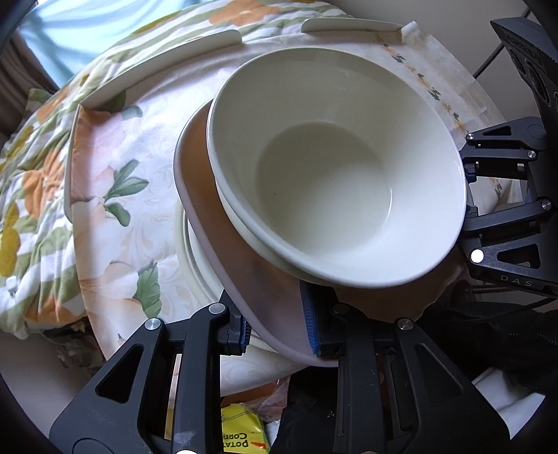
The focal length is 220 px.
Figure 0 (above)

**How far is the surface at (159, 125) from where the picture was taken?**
8.8 in

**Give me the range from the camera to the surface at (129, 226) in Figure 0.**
7.1 in

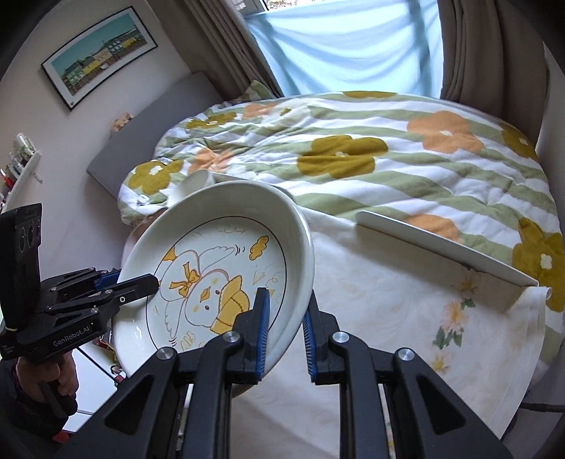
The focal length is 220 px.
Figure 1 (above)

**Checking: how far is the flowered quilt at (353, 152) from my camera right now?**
24.4 in

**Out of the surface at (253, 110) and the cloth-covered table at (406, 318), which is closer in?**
the cloth-covered table at (406, 318)

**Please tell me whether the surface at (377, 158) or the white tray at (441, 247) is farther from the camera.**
the surface at (377, 158)

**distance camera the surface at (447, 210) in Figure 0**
3.3 in

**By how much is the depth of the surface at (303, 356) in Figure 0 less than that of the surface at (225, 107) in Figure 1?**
46.4 in

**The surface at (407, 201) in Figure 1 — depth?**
18.1 in

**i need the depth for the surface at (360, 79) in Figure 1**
37.0 in

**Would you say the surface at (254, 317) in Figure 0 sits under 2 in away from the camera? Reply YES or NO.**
NO

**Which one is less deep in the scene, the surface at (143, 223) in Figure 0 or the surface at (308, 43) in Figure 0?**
the surface at (143, 223) in Figure 0

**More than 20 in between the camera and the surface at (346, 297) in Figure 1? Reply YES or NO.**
NO

